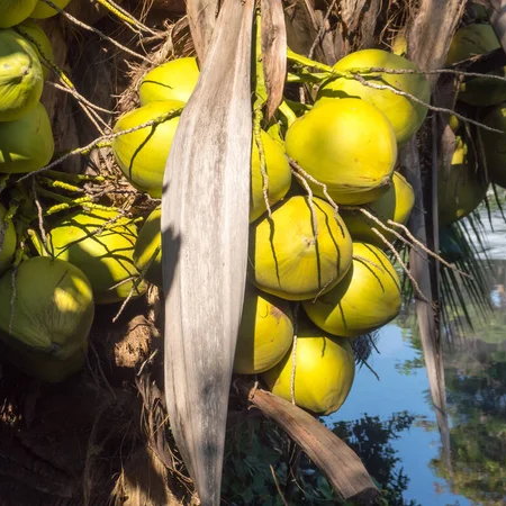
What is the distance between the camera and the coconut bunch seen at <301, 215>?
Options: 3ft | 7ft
7ft
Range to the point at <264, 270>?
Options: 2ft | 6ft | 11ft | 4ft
6ft
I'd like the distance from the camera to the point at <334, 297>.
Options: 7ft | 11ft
7ft
